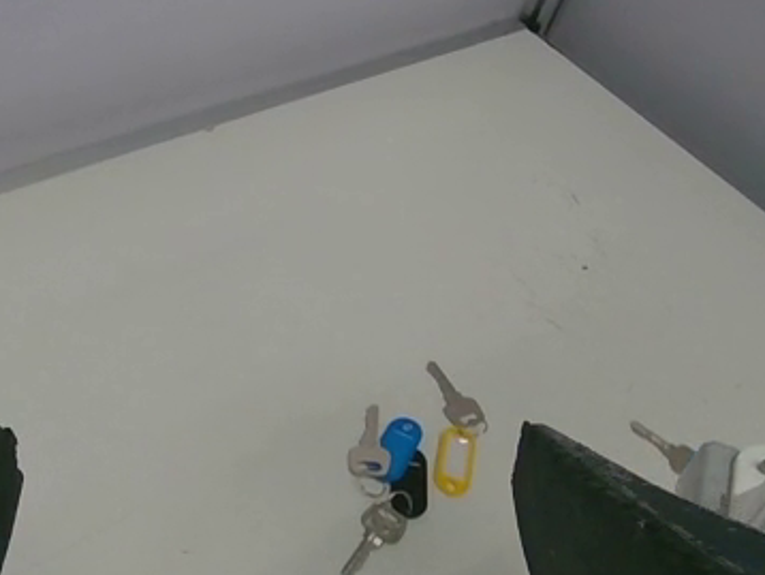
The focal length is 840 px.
What lateral direction in this image must the grey key near [368, 460] travel to become aligned with the gripper?
left
How should the gripper move laterally to back off from the silver key near [383, 524]: to the right or to the left?
left
would the gripper's fingertips end up beyond the silver key near [383, 524] after going 3.9 inches forward?
nope
